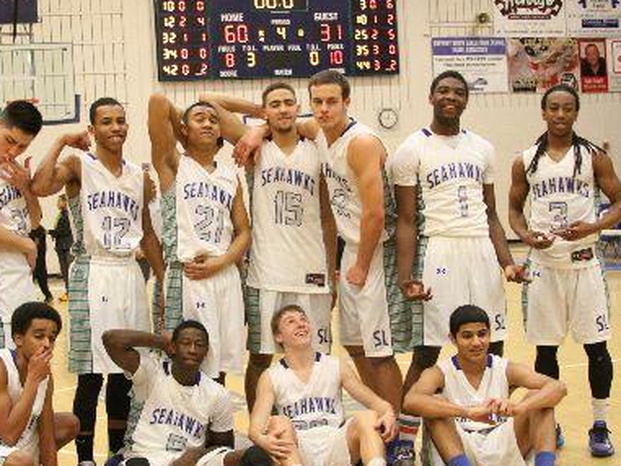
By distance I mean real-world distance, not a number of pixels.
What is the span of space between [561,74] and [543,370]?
52.0 feet

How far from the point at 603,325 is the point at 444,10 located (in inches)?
594

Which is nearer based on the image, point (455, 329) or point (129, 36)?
point (455, 329)

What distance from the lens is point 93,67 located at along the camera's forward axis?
58.3ft

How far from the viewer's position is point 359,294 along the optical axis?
541 cm

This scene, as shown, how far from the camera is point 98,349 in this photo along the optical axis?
201 inches

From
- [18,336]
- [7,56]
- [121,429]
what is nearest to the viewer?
[18,336]

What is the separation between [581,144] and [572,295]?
0.79 meters

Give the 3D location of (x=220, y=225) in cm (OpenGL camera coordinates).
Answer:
(-44, 4, -536)

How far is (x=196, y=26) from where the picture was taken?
18.0 m

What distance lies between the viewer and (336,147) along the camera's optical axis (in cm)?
539

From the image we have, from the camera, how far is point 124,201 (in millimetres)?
5293

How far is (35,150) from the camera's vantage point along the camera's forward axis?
17885mm

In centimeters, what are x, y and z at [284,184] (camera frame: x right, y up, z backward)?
(-13, 24, -541)

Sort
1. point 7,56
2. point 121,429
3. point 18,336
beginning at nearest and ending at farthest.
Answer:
point 18,336 < point 121,429 < point 7,56

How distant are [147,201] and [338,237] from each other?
1.03 metres

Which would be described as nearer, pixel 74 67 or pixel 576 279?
pixel 576 279

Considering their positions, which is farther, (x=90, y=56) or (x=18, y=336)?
(x=90, y=56)

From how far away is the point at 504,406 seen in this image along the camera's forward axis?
4627mm

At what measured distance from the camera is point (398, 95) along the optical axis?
1952 centimetres

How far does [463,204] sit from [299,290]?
0.90 metres

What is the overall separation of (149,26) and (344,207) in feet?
44.2

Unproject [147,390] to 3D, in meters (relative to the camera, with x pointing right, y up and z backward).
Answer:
(-0.76, -0.73, -5.06)
